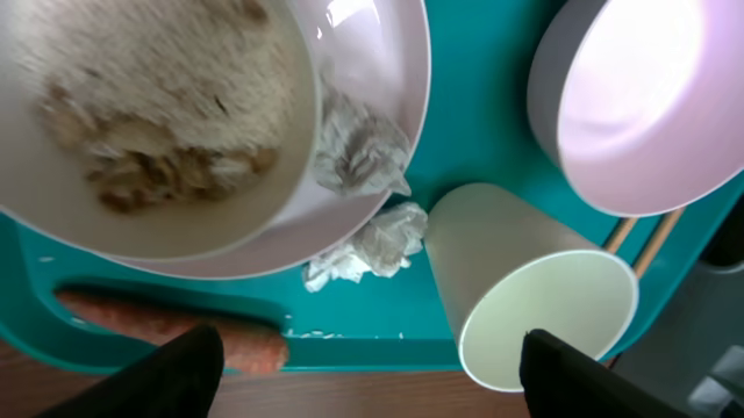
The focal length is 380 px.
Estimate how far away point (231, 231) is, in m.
0.162
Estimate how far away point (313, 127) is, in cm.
14.5
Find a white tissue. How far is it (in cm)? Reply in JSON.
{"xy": [376, 251], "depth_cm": 18.5}
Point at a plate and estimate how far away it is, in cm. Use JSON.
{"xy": [367, 34], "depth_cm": 15.6}
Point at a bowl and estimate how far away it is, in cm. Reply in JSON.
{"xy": [636, 87], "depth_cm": 19.6}
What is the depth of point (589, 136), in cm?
20.6
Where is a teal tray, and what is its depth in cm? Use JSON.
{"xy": [479, 146], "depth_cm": 20.1}
